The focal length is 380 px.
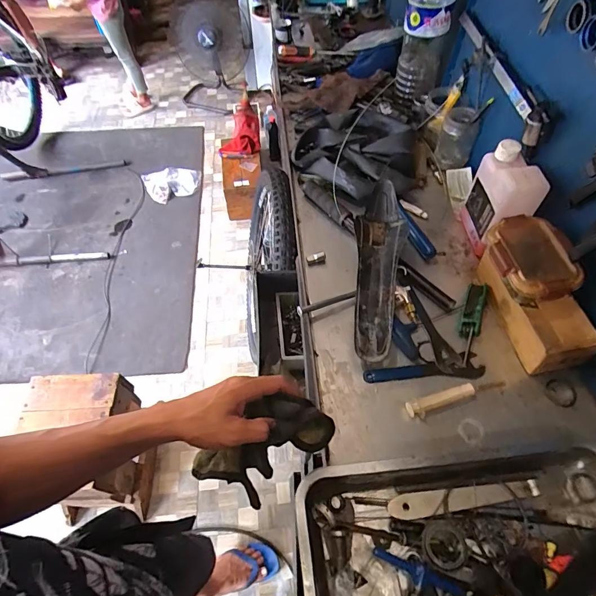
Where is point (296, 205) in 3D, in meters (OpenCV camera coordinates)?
(-0.004, -0.205, 0.839)

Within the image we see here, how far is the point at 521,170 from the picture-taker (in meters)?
0.62

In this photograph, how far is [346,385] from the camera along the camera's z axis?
0.61 m

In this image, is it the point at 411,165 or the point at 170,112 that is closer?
the point at 411,165

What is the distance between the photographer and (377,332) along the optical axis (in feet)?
2.07

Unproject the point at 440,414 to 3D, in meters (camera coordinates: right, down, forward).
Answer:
(0.220, 0.179, 0.585)

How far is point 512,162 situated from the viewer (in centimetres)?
64.7

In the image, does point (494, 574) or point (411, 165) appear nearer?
point (494, 574)

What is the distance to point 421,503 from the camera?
47.3cm

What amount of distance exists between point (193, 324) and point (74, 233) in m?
0.80

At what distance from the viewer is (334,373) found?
0.62 meters

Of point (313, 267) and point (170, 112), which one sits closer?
point (313, 267)

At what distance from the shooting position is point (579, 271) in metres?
0.54

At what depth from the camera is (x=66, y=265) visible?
1766mm

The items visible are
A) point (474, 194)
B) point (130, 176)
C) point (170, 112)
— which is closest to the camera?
point (474, 194)

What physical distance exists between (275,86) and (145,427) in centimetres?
243.2

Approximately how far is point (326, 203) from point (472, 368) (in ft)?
1.38

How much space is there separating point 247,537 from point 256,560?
75mm

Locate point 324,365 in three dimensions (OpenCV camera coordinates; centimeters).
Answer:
(4.4, 11.2, 63.0)

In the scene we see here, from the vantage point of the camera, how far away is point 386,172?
0.81 metres

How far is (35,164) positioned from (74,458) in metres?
2.25

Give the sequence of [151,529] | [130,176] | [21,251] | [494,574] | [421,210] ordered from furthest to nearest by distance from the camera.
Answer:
[130,176] > [21,251] > [421,210] > [151,529] > [494,574]

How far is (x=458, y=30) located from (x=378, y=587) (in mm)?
1020
